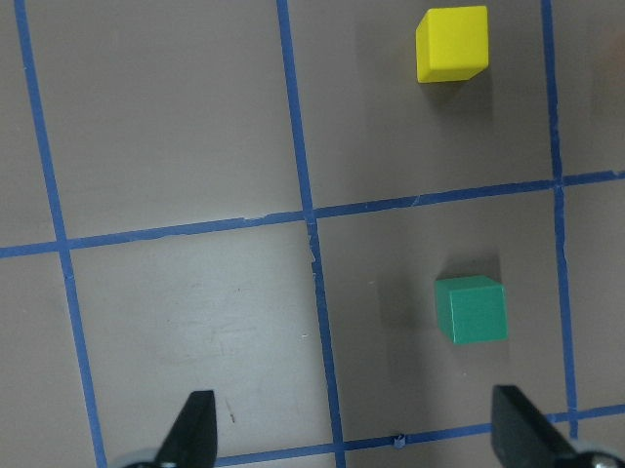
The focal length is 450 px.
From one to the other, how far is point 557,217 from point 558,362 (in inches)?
5.73

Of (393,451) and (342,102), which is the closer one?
(342,102)

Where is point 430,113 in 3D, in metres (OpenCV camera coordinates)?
(0.109, -0.116, 0.428)

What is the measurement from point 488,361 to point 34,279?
453 millimetres

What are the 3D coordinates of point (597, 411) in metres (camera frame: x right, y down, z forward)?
(0.288, 0.180, 0.460)

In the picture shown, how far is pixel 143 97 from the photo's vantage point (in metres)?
0.422

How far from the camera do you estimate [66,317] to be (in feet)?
1.449

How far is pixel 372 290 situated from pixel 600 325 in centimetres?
23.1

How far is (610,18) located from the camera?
422 mm

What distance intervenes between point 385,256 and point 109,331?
0.917 ft

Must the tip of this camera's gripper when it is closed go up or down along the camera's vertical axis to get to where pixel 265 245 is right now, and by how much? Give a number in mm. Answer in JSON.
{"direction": "up", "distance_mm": 48}

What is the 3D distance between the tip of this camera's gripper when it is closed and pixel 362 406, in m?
0.318

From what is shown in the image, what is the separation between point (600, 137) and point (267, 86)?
12.65 inches

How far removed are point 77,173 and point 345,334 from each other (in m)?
0.300

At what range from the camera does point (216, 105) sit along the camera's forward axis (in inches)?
16.70

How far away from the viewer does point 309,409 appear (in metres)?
0.455

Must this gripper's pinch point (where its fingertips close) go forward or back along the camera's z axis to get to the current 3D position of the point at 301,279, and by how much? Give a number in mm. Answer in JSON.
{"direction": "forward", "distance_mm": 281}

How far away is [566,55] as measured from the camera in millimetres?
425

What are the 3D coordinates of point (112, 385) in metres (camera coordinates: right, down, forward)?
(-0.201, 0.149, 0.449)

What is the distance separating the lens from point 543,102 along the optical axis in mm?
429

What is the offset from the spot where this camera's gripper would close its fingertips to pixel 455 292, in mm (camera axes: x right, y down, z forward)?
(111, -8, 237)

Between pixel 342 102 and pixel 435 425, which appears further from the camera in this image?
pixel 435 425

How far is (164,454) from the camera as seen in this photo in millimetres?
111

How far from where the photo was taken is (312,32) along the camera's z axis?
41.9 centimetres
